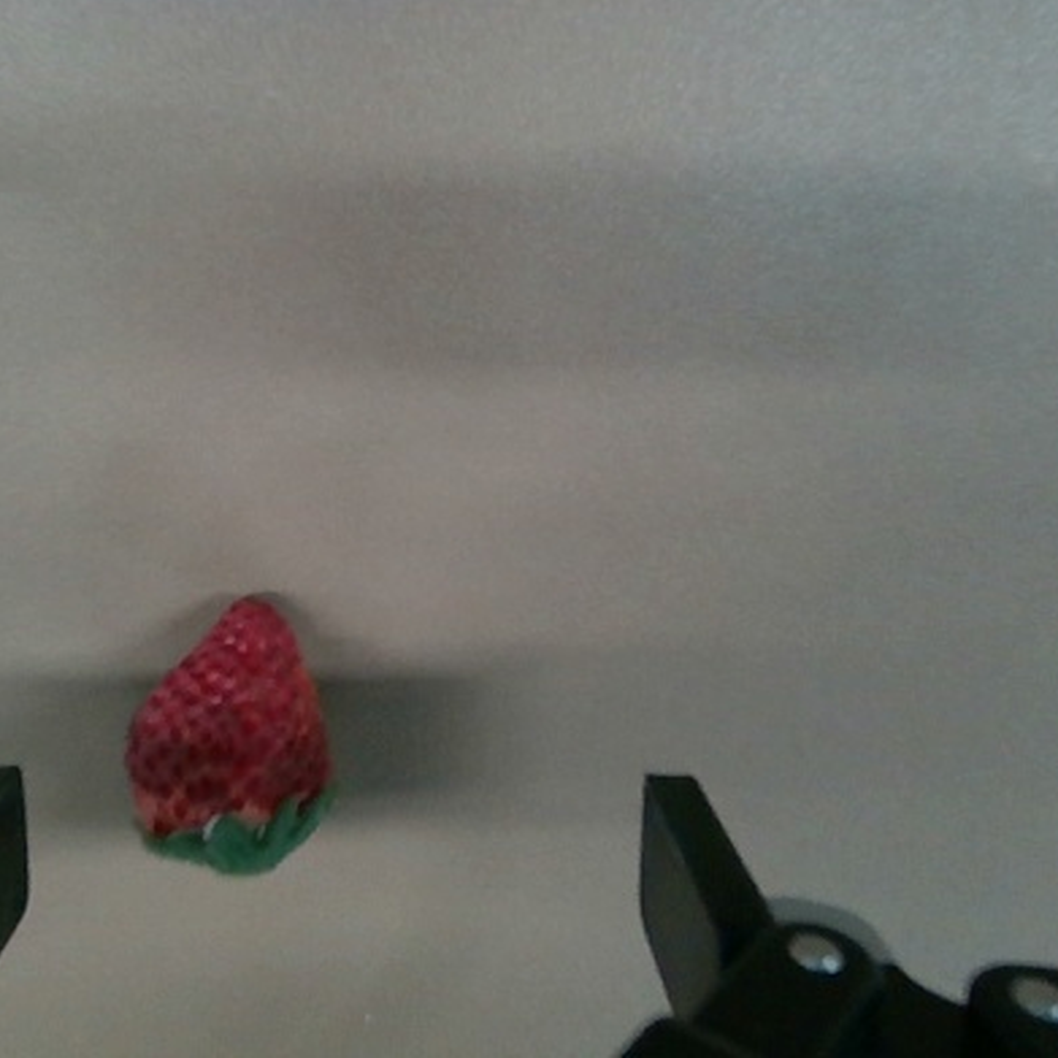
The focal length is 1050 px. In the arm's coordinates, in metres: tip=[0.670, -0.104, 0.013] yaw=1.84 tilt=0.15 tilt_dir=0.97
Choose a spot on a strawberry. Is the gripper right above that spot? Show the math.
Strawberry: pixel (228, 761)
Spot straight below the gripper: (343, 793)
Gap right in the image ~ -0.016 m
Gap up in the image ~ 0.013 m
Image right, in the arm's axes = (cos(yaw), sin(yaw)) = (cos(1.84), sin(1.84)) = (-0.266, 0.964)
Image up, in the arm's axes = (-sin(yaw), cos(yaw)) = (-0.964, -0.266)
Move = gap right * image right + gap up * image up = -0.016 * (-0.266, 0.964) + 0.013 * (-0.964, -0.266) = (-0.008, -0.019) m
Goal = tip + move = (0.670, -0.104) + (-0.008, -0.019) = (0.662, -0.123) m
Length of the move = sqrt((-0.008)**2 + (-0.019)**2) = 0.021 m
Lined up (within 0.02 m)? 0.021 >= 0.02, so no
